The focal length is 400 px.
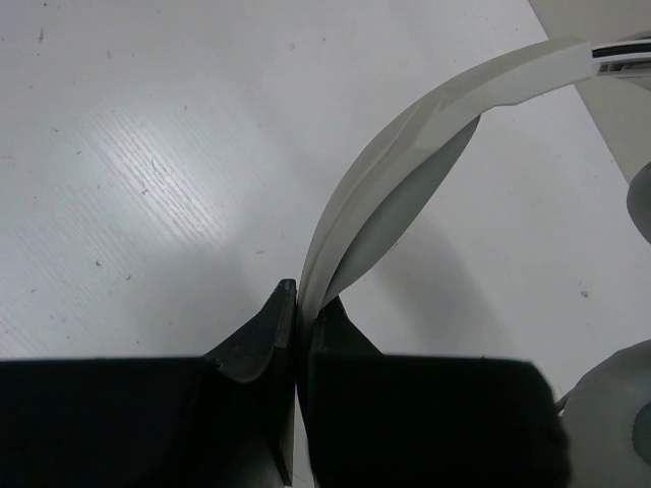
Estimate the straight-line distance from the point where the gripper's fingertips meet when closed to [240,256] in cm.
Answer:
21.9

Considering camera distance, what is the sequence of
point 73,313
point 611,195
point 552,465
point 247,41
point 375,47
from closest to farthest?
point 552,465
point 73,313
point 247,41
point 375,47
point 611,195

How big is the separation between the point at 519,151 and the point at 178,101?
14.42 inches

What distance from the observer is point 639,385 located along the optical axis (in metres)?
0.156

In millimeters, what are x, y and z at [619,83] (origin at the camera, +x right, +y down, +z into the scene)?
(326, -181, 437)

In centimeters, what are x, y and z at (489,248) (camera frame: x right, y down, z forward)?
(18.1, 0.1, 44.0)

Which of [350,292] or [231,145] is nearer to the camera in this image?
[231,145]

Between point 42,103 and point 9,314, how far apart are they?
0.545ft

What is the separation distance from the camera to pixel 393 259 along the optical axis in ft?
1.324

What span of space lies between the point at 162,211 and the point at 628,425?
0.330m

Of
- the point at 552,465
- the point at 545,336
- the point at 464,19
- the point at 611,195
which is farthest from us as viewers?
the point at 611,195

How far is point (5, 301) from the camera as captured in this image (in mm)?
302

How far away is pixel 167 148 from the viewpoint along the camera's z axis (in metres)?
0.338

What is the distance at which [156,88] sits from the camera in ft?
1.101

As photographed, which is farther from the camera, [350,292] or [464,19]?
[464,19]

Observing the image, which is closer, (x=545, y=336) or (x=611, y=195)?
(x=545, y=336)

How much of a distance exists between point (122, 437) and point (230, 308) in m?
0.332

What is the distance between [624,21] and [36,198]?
0.566 metres

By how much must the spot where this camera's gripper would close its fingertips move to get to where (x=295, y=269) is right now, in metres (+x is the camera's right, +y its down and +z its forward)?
(-0.022, 0.004, 0.223)

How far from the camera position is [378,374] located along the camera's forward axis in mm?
34

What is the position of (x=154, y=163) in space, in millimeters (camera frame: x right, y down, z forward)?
(-144, -71, 335)

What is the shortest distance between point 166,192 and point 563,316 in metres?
0.458

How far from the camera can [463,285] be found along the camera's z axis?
42.9 centimetres

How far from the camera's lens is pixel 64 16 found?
315mm

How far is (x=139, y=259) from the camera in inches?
13.04

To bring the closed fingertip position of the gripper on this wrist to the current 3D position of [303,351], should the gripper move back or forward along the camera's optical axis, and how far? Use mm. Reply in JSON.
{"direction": "back", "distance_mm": 39}

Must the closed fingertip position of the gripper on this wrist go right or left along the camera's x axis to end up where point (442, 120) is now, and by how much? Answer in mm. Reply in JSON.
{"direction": "right", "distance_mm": 34}
